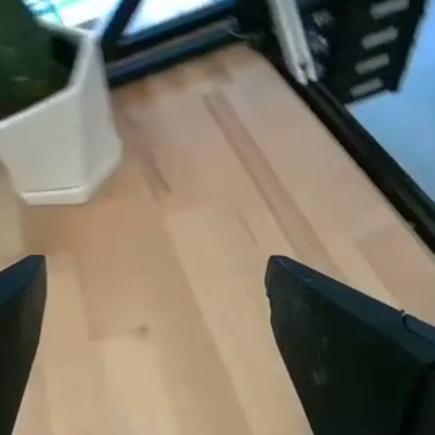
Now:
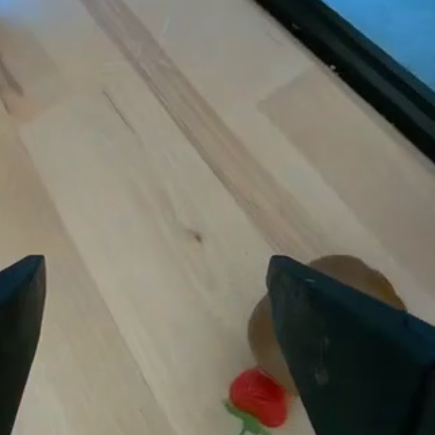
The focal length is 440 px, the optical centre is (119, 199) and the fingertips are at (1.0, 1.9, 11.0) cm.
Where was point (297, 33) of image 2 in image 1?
[386, 193]
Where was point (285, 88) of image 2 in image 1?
[375, 233]
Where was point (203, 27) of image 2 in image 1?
[316, 175]
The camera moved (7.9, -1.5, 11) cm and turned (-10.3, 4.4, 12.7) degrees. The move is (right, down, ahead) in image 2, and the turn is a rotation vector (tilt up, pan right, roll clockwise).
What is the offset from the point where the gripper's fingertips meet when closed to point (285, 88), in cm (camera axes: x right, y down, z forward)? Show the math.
Match in image 1: (375, 233)
Lens distortion: too large to triangulate
Depth by eye ≈ 26.8 cm
Right of the camera = (x - centre x) · depth / focal length = (285 - 119) · 26.8 / 440 = 10.1 cm
Down from the camera = (y - centre y) · depth / focal length = (88 - 199) · 26.8 / 440 = -6.8 cm
Offset = (right, down, depth) - fingertips = (10.1, -6.8, 26.8) - (1.0, 1.9, 11.0) = (9.1, -8.7, 15.8) cm
If I closed now, would that point be between the fingertips? no
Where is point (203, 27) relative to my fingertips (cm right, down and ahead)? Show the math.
Match in image 1: (316, 175)
Lens distortion: small
Corrected for the turn = (316, 175) rotated by (10.3, -4.4, -12.7) degrees = (264, 57)
Shift in x = 264 - 203 = 61 px
Pixels from centre = 264 - 119 = 145 px
Depth = (focal length · move right - pixels from centre · move ahead) / shift = (440 · 7.9 - 145 · 11) / 61 = (3476 - 1595) / 61 = 1881 / 61 = 30.8 cm
Right of the camera = (x - centre x) · depth / focal length = (203 - 119) · 30.8 / 440 = 5.9 cm
Down from the camera = (y - centre y) · depth / focal length = (27 - 199) · 30.8 / 440 = -12.0 cm
Offset = (right, down, depth) - fingertips = (5.9, -12.0, 30.8) - (1.0, 1.9, 11.0) = (4.9, -13.9, 19.8) cm
If I closed now, would that point be between the fingertips? no
